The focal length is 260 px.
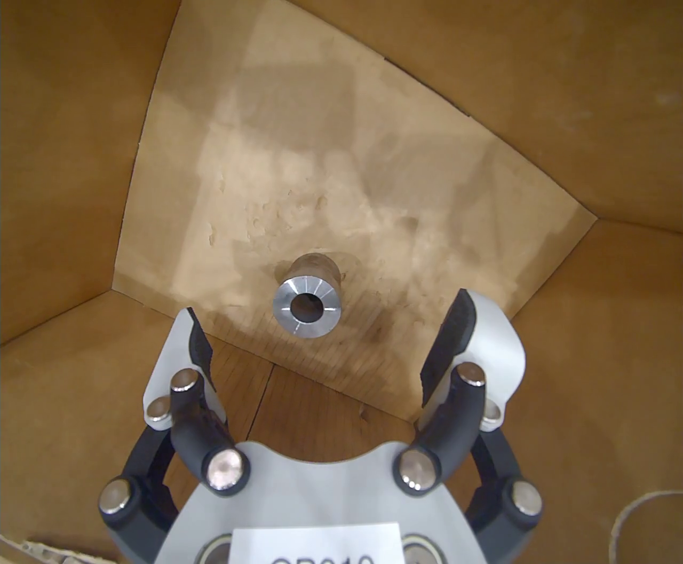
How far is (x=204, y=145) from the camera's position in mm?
158

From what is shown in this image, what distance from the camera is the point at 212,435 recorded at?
0.212ft

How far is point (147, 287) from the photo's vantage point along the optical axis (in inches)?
7.75

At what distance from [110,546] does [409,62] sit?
254 mm

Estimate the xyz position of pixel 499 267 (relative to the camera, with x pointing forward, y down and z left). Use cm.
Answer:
(18.5, -1.2, -12.2)

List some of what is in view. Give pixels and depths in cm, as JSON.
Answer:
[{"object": "small metal cylinder", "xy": [306, 305], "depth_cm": 15.0}]

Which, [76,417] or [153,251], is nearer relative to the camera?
[76,417]

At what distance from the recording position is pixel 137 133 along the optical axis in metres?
0.150

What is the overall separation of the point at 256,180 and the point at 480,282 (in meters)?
0.175

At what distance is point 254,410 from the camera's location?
175 millimetres

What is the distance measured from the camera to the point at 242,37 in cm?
13.5

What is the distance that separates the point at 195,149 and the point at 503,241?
0.713ft

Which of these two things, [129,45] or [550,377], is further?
[550,377]

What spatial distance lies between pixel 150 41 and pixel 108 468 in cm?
21.4

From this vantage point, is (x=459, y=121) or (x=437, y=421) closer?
(x=437, y=421)

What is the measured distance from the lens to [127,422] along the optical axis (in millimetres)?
132

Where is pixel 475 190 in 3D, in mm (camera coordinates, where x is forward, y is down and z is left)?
(165, -61, -93)

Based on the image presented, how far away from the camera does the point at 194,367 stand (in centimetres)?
8.8
